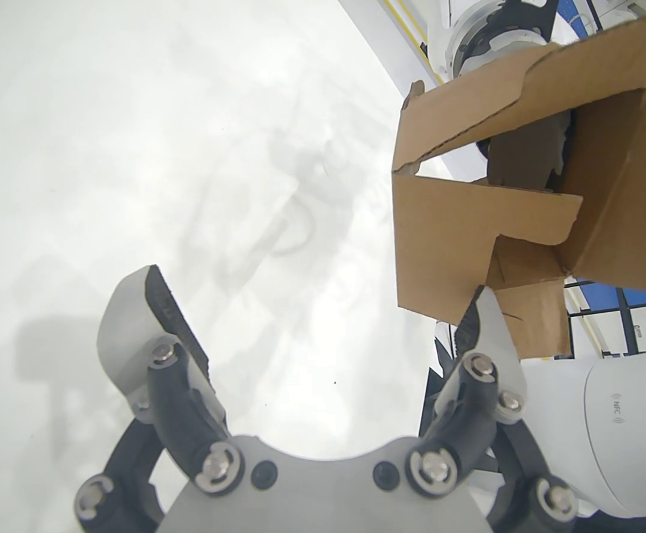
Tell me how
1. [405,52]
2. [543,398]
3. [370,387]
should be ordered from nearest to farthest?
[370,387], [543,398], [405,52]

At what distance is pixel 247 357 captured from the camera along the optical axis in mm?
244

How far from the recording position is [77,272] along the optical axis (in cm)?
18.2

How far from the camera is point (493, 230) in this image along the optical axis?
0.344 feet

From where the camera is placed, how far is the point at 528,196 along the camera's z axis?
0.093 m

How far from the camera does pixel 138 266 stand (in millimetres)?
207

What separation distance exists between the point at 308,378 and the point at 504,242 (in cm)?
21.3

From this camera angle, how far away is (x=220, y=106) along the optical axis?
28.7 cm

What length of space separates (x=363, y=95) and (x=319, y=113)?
141 millimetres

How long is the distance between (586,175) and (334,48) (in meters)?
0.483

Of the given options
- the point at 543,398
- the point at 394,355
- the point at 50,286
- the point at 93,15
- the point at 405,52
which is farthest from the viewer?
the point at 405,52

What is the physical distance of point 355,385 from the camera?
0.319 metres

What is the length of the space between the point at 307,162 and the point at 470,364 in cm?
31.9

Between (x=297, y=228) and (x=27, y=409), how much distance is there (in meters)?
0.250

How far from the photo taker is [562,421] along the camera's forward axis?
374 millimetres

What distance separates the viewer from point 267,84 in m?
0.338

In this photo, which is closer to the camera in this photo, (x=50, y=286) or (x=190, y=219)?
(x=50, y=286)

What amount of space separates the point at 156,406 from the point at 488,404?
0.276 ft

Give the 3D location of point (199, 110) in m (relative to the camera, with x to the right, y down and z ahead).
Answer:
(-0.117, -0.148, 0.271)

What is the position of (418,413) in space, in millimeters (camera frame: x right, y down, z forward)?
(132, 204, 382)

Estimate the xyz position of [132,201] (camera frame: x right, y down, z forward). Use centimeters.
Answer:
(-14.3, -4.9, 21.5)

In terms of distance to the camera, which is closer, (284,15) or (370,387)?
(370,387)

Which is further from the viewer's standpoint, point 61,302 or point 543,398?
point 543,398
